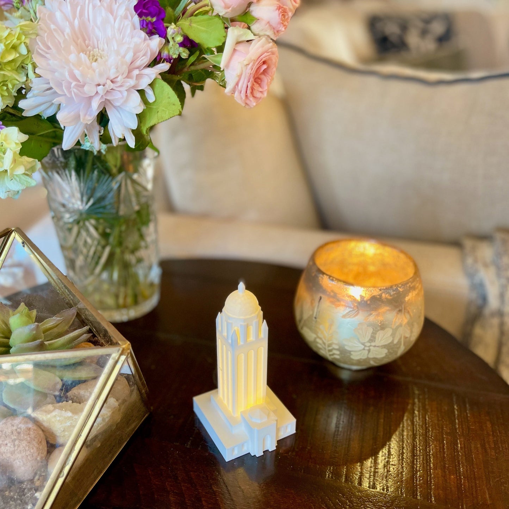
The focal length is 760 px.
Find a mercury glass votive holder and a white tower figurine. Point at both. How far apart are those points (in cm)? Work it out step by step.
Mercury glass votive holder: pixel (359, 303), depth ≈ 62.5 cm
White tower figurine: pixel (243, 385), depth ≈ 59.9 cm
Offset across the image ≈ 11.3 cm
Depth offset = 62.5 - 59.9 = 2.6 cm
Straight-line distance = √(offset across the image² + depth offset²) = √(11.3² + 2.6²) = 11.6 cm
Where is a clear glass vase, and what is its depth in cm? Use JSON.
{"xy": [107, 226], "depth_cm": 70.9}
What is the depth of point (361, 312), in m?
0.627
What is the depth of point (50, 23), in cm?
53.6
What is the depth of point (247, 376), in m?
0.597
